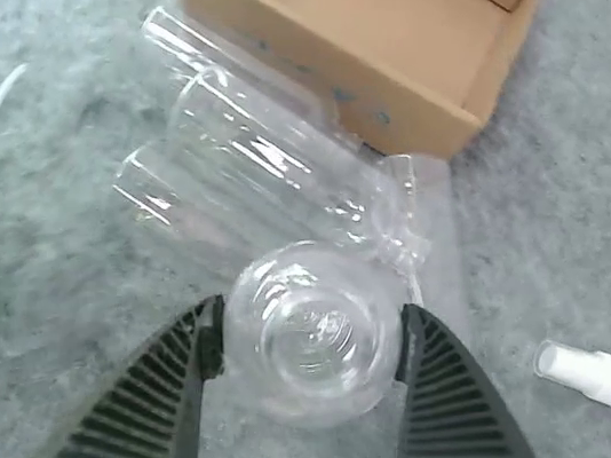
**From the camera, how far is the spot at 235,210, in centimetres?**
24.7

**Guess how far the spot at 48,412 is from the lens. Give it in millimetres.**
200

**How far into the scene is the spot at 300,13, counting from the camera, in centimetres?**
30.3

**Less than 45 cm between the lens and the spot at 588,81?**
Yes

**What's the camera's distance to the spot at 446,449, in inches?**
3.4

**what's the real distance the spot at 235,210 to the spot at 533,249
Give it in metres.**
0.157

